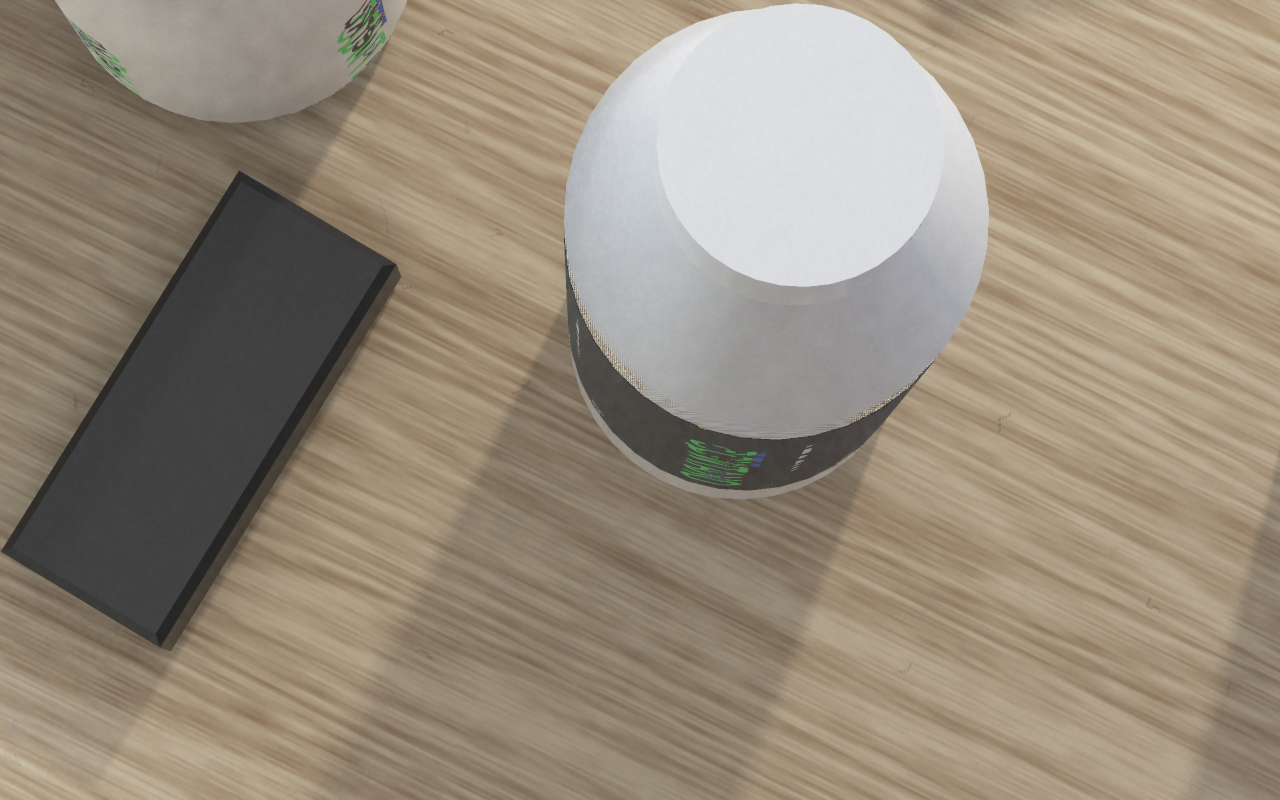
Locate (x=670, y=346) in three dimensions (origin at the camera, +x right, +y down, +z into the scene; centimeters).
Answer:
(0.3, -0.6, 35.4)

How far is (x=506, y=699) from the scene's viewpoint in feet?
1.48

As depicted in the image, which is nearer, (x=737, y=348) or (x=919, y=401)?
(x=737, y=348)

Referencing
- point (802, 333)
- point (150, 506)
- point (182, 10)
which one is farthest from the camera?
point (150, 506)

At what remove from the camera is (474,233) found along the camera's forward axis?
1.507 feet

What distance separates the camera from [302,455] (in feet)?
1.49

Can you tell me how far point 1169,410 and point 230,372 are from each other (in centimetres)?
13.7

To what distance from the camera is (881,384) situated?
359mm

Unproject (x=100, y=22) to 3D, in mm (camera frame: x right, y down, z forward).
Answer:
(-71, -49, 407)

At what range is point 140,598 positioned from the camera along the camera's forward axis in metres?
0.44

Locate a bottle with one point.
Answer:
(766, 246)

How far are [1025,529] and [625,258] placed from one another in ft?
0.41

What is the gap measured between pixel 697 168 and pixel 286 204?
13.5cm

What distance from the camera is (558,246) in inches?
18.09

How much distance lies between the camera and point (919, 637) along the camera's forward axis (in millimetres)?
453

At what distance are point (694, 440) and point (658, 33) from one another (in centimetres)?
9.5

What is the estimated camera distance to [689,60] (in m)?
0.33

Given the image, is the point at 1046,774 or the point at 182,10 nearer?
the point at 182,10
